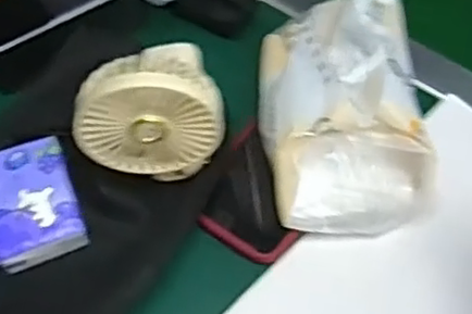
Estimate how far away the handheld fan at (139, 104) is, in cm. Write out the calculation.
Endpoints: (72, 119), (225, 119)
Actual size ≈ 9.8 cm
Apparent size = 225 − 72 = 153 px
Focal length ≈ 710 px
Distance from the camera = focal length × actual size ÷ apparent size = 710 × 9.8 ÷ 153 = 45.5 cm
